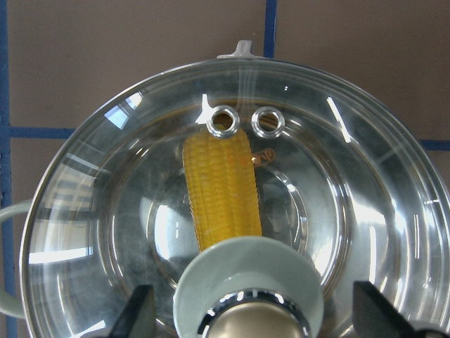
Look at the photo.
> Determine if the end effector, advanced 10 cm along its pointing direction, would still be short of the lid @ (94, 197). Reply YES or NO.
NO.
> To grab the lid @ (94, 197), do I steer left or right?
left
